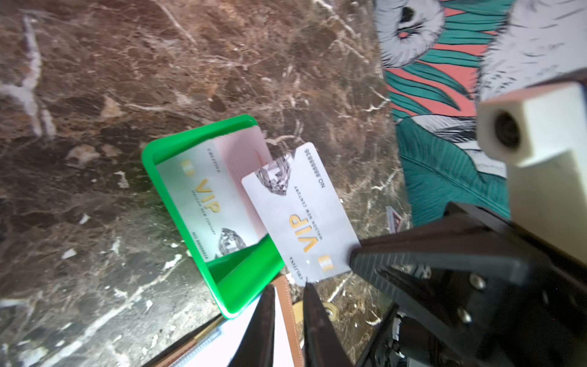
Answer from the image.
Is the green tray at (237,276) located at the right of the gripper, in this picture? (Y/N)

N

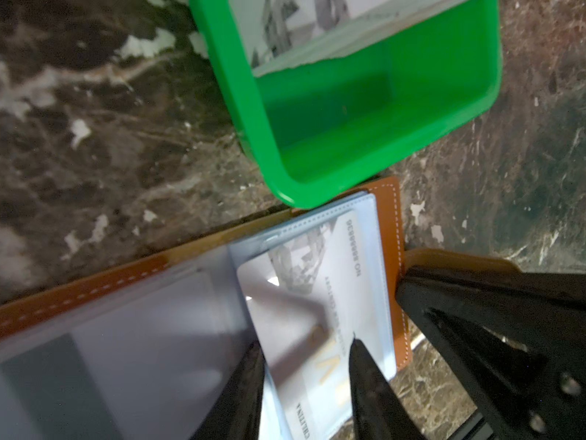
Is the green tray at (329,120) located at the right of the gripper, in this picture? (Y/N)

Y

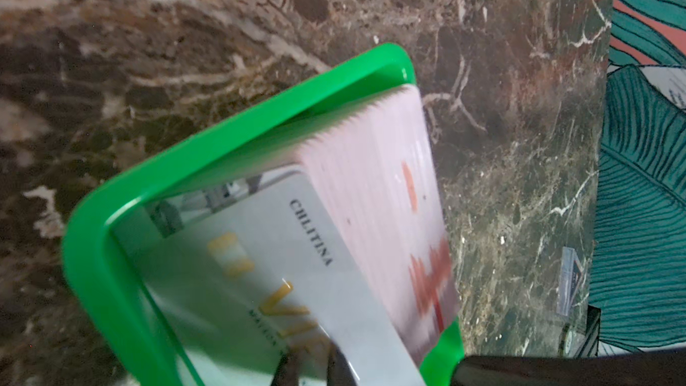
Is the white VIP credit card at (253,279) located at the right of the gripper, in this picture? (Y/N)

N

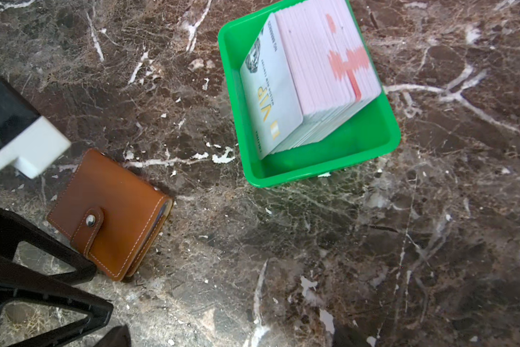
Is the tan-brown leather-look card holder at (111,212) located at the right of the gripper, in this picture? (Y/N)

N

